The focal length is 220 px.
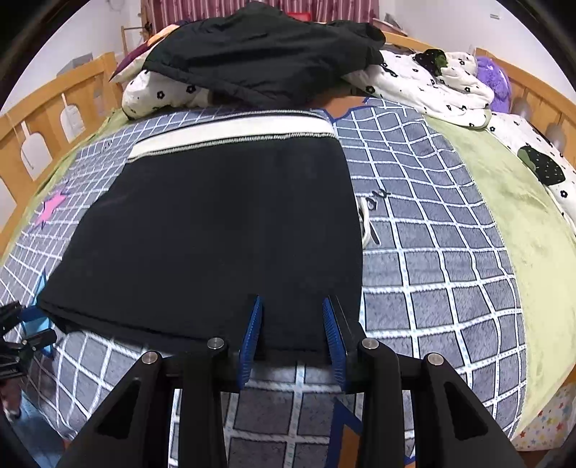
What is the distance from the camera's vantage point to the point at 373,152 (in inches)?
11.62

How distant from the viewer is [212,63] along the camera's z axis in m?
0.332

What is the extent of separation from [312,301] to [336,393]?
0.067 meters

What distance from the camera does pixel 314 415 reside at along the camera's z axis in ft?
0.365

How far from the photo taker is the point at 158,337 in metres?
0.127

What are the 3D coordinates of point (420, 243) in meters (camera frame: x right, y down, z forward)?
(0.124, -0.001, 0.189)

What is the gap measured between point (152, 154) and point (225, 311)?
0.824 ft

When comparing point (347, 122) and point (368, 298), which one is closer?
point (368, 298)

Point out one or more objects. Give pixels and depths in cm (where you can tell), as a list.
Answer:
- grey blanket (432, 252): 18.1 cm
- wooden bed rail (47, 108)
- waistband (230, 135): 22.9 cm
- green sheet (522, 234)
- white flowered quilt (432, 83): 55.0 cm
- pants (216, 230): 16.5 cm

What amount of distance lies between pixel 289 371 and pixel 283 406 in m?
0.025

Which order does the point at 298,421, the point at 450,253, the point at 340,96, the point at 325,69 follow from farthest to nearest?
the point at 340,96
the point at 325,69
the point at 450,253
the point at 298,421

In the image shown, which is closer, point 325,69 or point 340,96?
point 325,69

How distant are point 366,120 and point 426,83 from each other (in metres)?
0.536

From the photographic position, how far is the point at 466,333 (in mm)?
126

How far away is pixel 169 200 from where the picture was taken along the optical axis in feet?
0.623

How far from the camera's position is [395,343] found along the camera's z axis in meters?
0.137

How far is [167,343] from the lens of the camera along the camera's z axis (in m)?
0.125

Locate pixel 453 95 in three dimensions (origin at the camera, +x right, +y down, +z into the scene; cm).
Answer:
(58.0, -53.6, 50.0)
